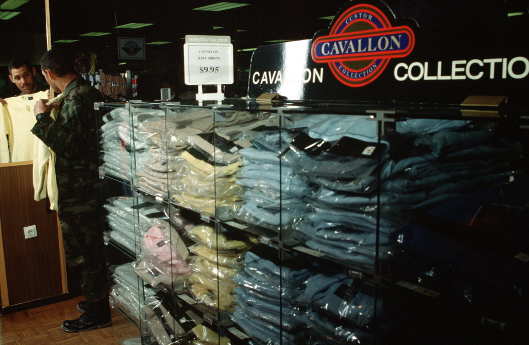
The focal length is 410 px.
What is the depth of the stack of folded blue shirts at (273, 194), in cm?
148.8
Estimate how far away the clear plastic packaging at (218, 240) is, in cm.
174.7
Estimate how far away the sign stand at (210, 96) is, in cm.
238.3
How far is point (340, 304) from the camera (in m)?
1.221
